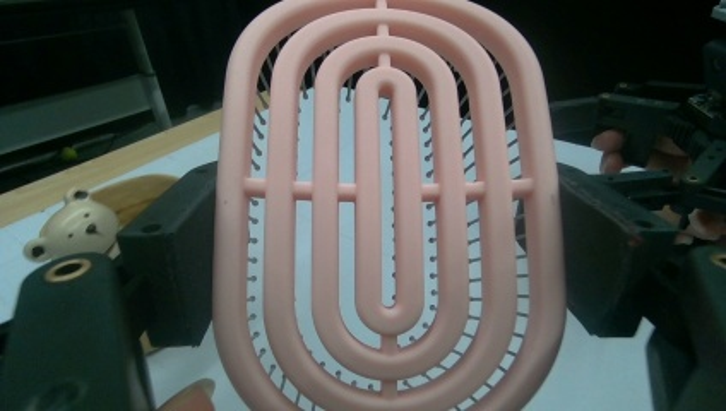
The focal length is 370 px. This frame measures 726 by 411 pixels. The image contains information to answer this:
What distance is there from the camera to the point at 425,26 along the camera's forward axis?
0.09m

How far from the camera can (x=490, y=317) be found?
7.5 centimetres

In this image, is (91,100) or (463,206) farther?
(91,100)

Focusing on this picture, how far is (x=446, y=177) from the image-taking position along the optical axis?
77 mm

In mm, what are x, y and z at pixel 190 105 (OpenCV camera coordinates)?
(-841, -493, 1816)

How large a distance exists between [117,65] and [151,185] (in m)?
1.58

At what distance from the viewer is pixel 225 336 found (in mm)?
72

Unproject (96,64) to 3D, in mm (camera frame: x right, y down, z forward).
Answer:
(-1018, -543, 1411)

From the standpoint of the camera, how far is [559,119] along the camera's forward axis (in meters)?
0.28

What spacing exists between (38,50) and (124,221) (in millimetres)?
1545

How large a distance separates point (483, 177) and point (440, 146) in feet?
0.04

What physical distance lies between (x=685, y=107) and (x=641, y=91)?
0.113 feet

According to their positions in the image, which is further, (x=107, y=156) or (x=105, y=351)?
(x=107, y=156)

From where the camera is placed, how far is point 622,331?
0.241 ft

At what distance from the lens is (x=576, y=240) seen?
7.9 centimetres

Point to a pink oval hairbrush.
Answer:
[387,213]

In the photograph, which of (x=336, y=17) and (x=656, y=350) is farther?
(x=336, y=17)

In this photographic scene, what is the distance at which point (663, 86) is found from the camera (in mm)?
246
